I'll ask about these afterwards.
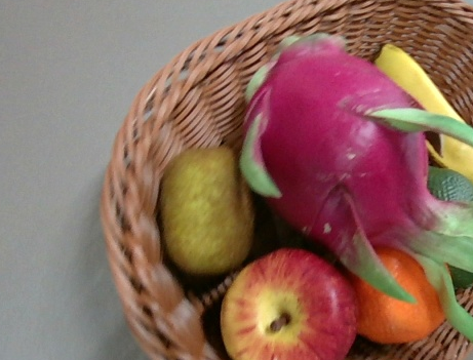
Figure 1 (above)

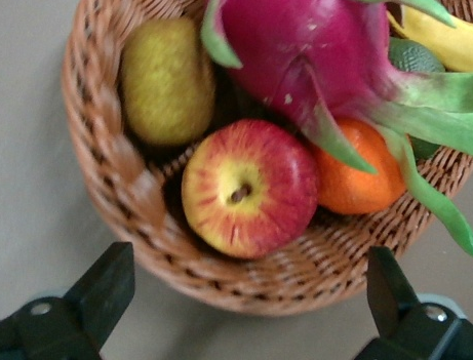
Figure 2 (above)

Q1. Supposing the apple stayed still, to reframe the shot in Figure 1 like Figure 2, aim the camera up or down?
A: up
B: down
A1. B

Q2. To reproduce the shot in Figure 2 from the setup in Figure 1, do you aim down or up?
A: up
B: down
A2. B

